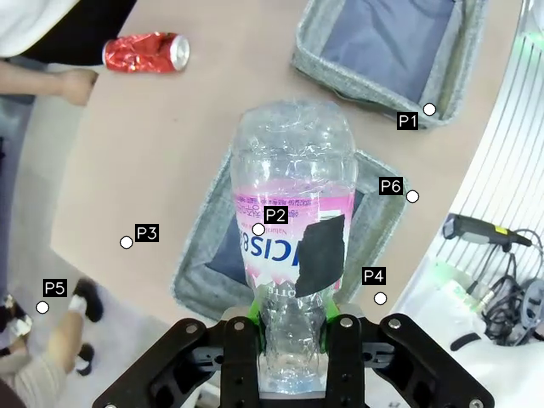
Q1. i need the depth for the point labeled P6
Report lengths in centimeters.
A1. 43 cm

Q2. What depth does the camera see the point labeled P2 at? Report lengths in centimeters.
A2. 11 cm

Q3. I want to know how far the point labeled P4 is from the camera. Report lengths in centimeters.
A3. 46 cm

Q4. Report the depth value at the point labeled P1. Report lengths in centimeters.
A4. 38 cm

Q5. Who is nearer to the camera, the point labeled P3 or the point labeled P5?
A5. the point labeled P3

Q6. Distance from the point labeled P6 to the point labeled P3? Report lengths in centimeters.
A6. 46 cm

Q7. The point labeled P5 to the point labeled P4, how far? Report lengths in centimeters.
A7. 214 cm

